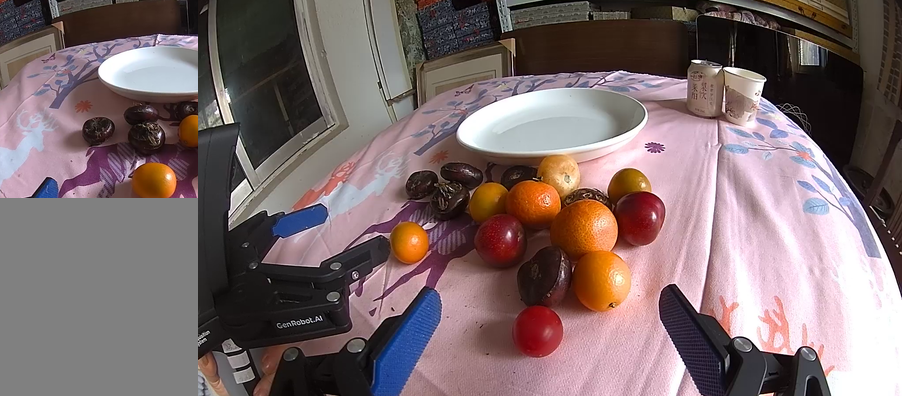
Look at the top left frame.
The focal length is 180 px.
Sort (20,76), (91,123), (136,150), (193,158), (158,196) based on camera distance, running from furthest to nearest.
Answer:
(20,76) > (91,123) > (136,150) > (193,158) > (158,196)

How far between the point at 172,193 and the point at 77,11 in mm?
1276

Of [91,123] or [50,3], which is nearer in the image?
[91,123]

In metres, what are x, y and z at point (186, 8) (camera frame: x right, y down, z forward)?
(0.546, -0.642, 1.006)

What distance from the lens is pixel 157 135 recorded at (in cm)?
18.8

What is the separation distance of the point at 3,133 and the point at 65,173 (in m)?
0.17

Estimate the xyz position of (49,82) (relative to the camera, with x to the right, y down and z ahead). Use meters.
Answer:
(-0.126, -0.043, 0.442)

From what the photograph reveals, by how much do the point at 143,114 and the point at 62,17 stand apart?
1.21 meters

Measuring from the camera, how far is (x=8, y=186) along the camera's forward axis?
0.19 m

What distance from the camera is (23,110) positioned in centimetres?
34.2

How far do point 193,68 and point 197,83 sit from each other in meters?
0.08

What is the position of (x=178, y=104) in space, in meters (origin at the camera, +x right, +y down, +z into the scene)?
(0.109, 0.005, 0.229)

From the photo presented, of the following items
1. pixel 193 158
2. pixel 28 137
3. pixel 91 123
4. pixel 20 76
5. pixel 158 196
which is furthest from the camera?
pixel 20 76

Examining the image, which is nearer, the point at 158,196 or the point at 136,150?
the point at 158,196

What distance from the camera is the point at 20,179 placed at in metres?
0.20

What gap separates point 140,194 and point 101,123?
10.9cm

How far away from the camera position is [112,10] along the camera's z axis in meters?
1.13

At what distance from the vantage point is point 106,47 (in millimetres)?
591

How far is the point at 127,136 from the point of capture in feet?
0.74

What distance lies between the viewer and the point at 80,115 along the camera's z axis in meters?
0.29

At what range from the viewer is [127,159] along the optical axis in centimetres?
19.4

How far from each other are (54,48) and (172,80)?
1065mm

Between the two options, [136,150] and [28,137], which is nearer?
[136,150]
